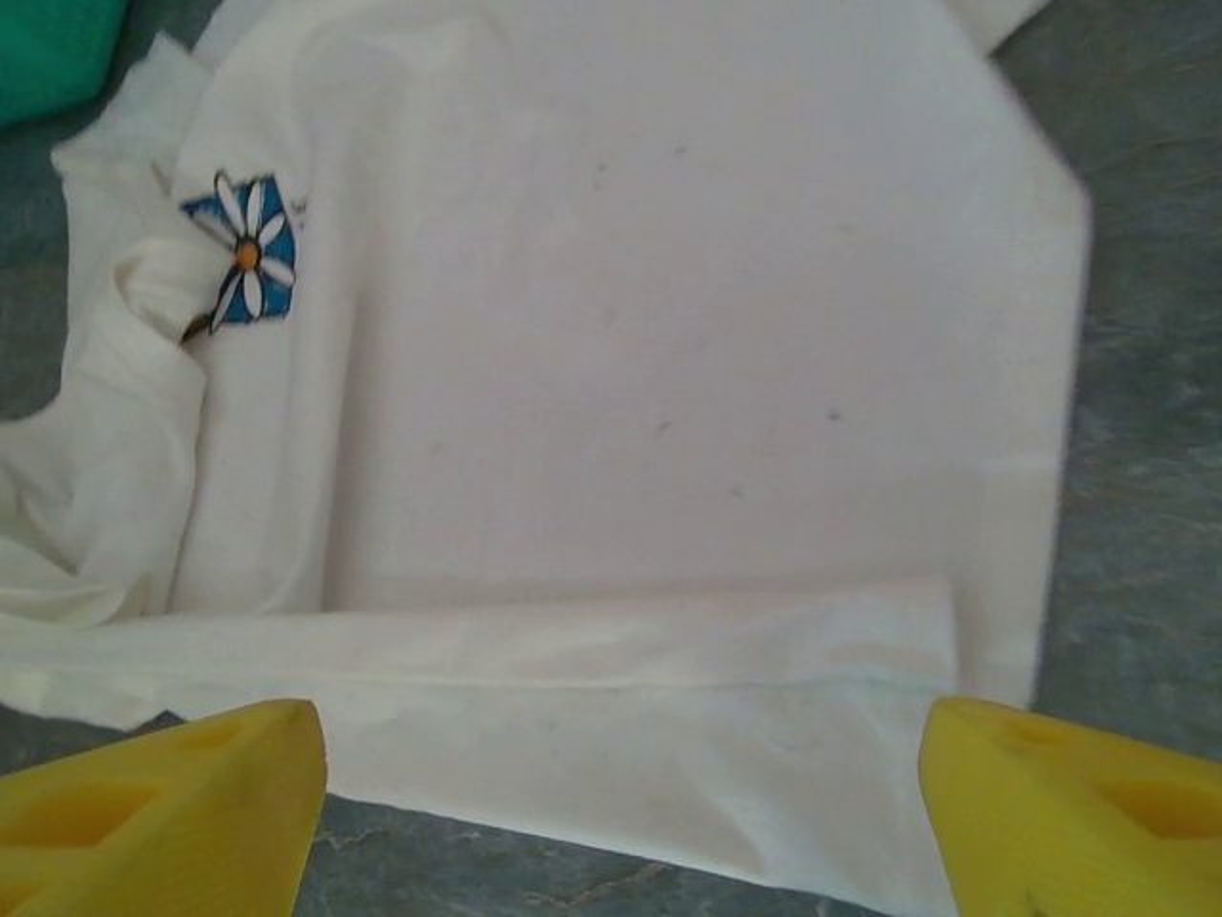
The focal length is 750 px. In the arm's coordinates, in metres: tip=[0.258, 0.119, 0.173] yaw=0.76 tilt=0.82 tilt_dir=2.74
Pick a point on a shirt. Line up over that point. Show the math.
Shirt: at (631, 344)
Spot straight below the gripper: (821, 695)
Error right in the picture ≈ -0.062 m
Error up in the picture ≈ 0.131 m
Picture right, in the arm's axes = (cos(yaw), sin(yaw)) = (cos(0.76), sin(0.76)) = (0.725, 0.689)
Picture up, in the arm's axes = (-sin(yaw), cos(yaw)) = (-0.689, 0.725)
Move = error right * picture right + error up * picture up = -0.062 * (0.725, 0.689) + 0.131 * (-0.689, 0.725) = (-0.135, 0.052) m
Goal = tip + move = (0.258, 0.119) + (-0.135, 0.052) = (0.123, 0.171) m
Length of the move = sqrt((-0.135)^2 + 0.052^2) = 0.145 m
Lined up to begin with (within 0.02 m)? 0.145 >= 0.02, so no
